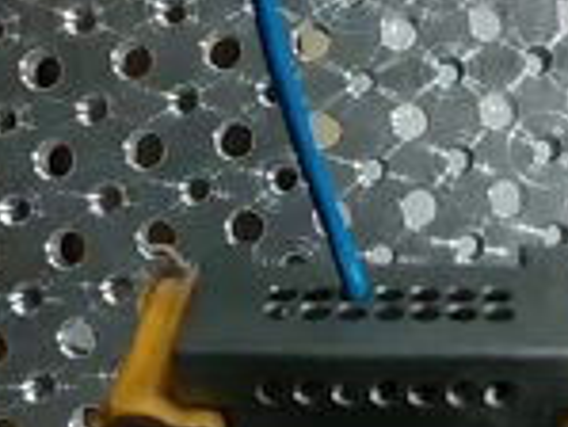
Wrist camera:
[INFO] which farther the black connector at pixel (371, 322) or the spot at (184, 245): spot at (184, 245)
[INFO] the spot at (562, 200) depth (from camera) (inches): 10.1
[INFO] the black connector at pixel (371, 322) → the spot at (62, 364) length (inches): 6.2
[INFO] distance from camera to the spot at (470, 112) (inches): 10.1
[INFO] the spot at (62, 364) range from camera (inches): 10.3
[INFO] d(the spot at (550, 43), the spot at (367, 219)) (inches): 2.3
